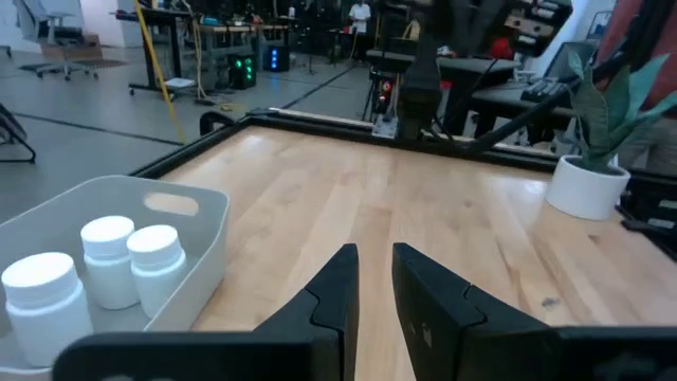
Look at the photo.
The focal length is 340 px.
Please tell me how far I should go up or down in the gripper's frame to center on the white cap near (40, 279). No need to be exact. -> Looks like 0.07 m down.
The small white pill bottle near (153, 243) is to the right of the end effector, true? -> no
My fingers vs the white cap near (40, 279): how far apart, left to right? No need to be exact. -> Probably 0.20 m left.
Ignoring left-right and up-down, how far ahead of the fingers along the gripper's axis is the small white pill bottle near (153, 243)? No need to be exact. -> Approx. 0.14 m.
How much distance separates the camera from the white cap near (40, 279)? No need to be exact. -> That's 0.22 m.
